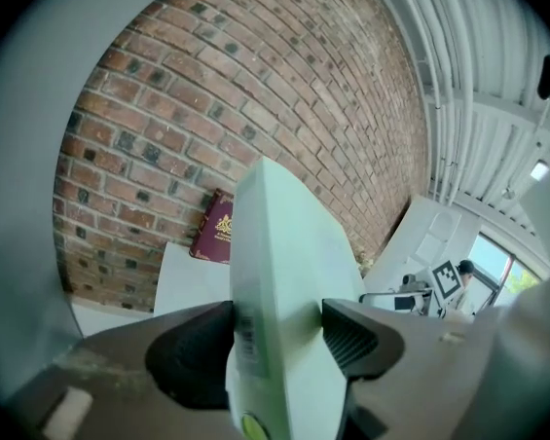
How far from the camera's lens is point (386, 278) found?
1.192 meters

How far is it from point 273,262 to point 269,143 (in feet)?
1.412

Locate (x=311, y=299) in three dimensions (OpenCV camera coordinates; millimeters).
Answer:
(24, 53, 90)

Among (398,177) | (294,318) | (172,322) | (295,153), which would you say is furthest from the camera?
(398,177)

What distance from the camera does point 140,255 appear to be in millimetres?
360

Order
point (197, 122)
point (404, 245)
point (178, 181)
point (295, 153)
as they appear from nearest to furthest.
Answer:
point (197, 122), point (178, 181), point (295, 153), point (404, 245)

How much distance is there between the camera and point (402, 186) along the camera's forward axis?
107.2 cm

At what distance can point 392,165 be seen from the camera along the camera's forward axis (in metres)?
0.840

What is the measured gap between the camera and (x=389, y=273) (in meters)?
1.195

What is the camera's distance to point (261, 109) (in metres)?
0.367

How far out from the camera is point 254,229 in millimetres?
96

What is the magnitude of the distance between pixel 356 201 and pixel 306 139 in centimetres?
50.6

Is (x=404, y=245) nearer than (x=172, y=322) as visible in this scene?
No

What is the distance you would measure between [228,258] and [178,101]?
0.473 metres

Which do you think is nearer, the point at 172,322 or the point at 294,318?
the point at 172,322

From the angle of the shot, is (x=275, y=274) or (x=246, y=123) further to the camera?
(x=246, y=123)

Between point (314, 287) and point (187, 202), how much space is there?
0.413m

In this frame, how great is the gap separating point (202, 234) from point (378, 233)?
137.9 cm

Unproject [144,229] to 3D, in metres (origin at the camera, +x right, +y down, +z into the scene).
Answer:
(-0.379, 0.024, 0.345)

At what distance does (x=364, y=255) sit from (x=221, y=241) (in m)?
0.890

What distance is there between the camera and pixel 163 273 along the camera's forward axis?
0.294m

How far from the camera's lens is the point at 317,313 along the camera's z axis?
8.8 cm

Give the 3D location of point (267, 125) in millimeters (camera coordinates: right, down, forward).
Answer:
(-23, -282, 396)
